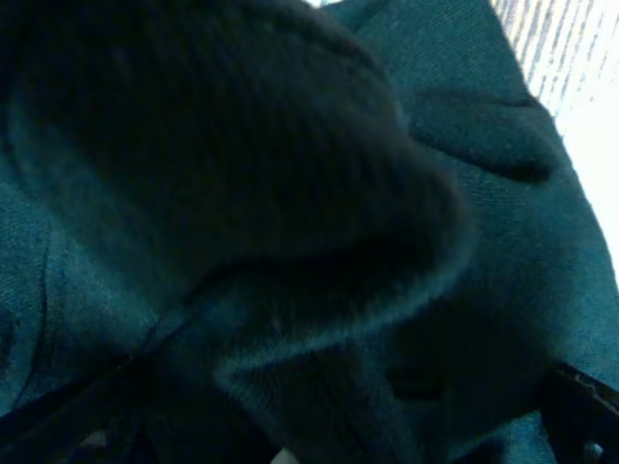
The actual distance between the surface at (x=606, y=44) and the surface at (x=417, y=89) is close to 46 mm.
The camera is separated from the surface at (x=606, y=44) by 89 mm.
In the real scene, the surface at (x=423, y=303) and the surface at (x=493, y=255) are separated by 19 mm, point to point.
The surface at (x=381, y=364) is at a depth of 92 mm.
